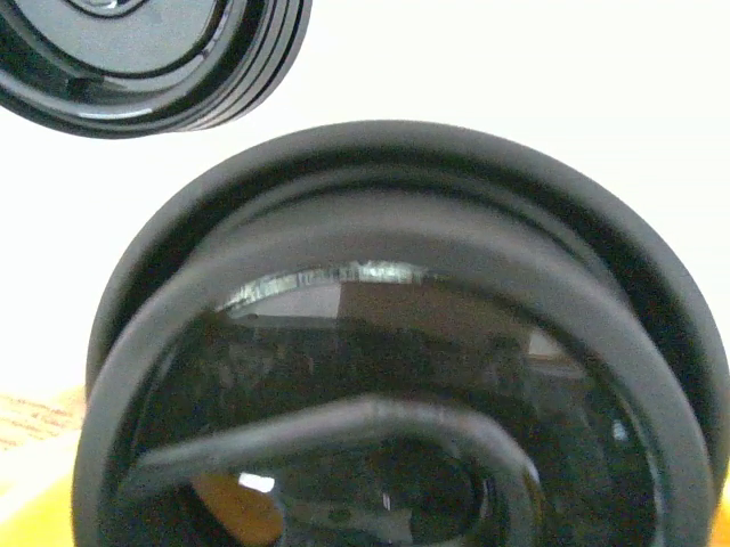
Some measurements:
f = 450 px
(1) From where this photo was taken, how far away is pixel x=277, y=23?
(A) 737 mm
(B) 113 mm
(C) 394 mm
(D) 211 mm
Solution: (B)
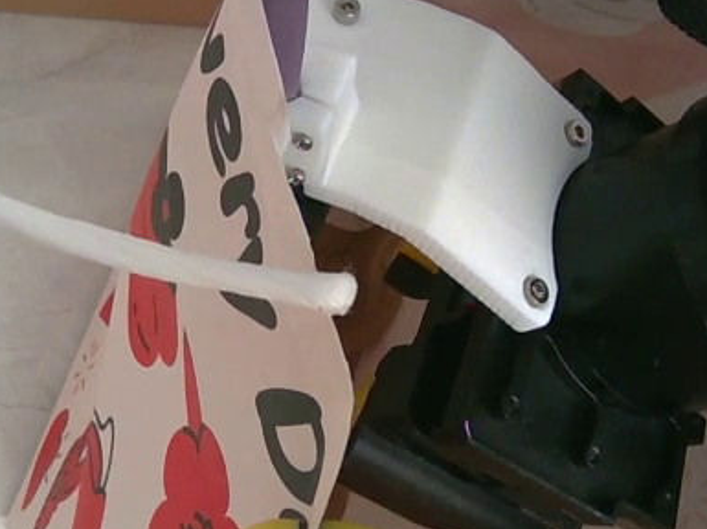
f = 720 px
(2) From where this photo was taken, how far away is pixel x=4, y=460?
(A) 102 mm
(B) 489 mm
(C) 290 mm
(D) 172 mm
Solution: (C)
